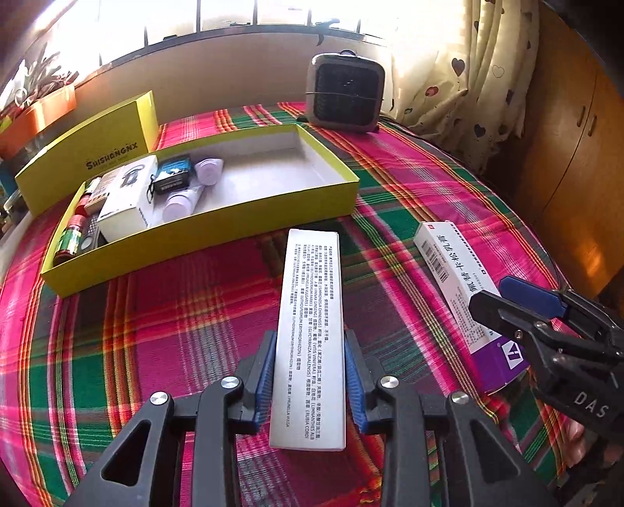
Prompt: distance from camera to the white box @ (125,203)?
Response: approximately 14.4 cm

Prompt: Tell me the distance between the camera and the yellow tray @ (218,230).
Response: approximately 15.5 cm

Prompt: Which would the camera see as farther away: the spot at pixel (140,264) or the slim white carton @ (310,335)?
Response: the spot at pixel (140,264)

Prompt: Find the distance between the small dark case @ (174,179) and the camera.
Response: approximately 19.3 cm

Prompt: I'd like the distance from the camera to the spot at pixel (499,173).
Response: approximately 68.6 cm

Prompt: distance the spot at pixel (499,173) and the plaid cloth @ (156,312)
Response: approximately 113.0 cm

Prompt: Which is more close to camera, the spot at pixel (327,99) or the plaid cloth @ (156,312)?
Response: the plaid cloth @ (156,312)

